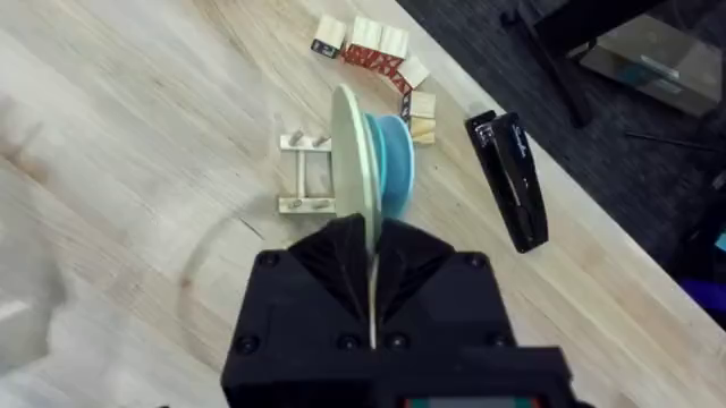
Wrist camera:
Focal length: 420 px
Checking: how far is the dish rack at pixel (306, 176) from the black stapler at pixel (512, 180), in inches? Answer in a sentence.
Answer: From the dish rack at pixel (306, 176) to the black stapler at pixel (512, 180) it is 10 inches.
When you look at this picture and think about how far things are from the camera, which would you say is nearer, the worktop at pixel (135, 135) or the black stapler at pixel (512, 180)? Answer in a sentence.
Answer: For the worktop at pixel (135, 135) versus the black stapler at pixel (512, 180), closer to the camera is the worktop.
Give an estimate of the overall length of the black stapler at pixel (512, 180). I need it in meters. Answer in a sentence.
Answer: Measured end to end, the black stapler at pixel (512, 180) is approximately 0.17 meters.
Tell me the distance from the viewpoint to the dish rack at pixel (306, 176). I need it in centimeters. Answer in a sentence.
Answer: From where the picture was taken, the dish rack at pixel (306, 176) is about 46 centimeters away.
